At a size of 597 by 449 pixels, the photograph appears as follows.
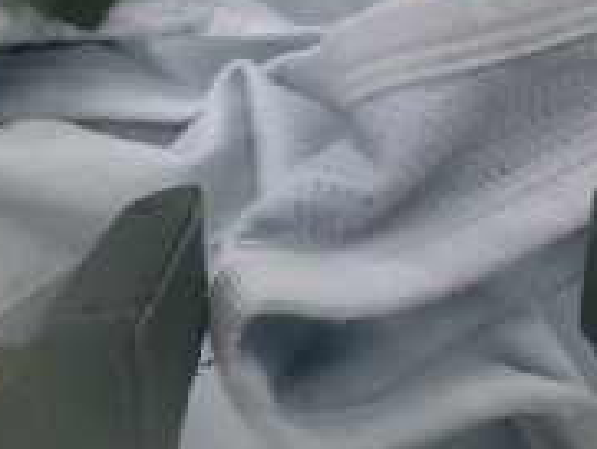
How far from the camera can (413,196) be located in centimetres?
11.5

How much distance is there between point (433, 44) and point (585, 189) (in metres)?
0.035

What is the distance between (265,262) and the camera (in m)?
0.105

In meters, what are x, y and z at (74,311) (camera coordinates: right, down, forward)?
(-0.022, 0.009, 0.073)

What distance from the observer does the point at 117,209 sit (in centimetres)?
15.2

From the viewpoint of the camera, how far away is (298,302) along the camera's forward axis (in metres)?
0.099

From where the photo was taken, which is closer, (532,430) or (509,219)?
(509,219)

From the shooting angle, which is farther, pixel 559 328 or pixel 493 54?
pixel 559 328

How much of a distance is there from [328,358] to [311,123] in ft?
0.146

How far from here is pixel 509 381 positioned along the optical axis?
4.86 inches

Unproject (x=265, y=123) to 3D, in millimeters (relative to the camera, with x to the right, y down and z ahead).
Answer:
(-6, -20, 143)

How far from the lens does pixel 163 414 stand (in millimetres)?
80

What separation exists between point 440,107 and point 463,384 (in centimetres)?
5.0

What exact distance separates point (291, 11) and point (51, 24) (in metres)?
0.059

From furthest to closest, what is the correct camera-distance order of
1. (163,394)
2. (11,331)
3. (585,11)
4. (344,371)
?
(11,331) > (344,371) > (585,11) > (163,394)

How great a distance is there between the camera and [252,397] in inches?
4.11

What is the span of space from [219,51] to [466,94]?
0.086 m

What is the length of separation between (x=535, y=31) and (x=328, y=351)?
0.067 meters

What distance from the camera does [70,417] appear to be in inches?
2.79

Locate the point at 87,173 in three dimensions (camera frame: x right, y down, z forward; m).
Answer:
(-0.044, -0.011, 0.153)

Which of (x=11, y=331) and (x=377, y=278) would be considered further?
(x=11, y=331)

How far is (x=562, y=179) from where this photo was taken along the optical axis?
0.115 m

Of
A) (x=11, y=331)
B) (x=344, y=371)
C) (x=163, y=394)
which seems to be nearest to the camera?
(x=163, y=394)
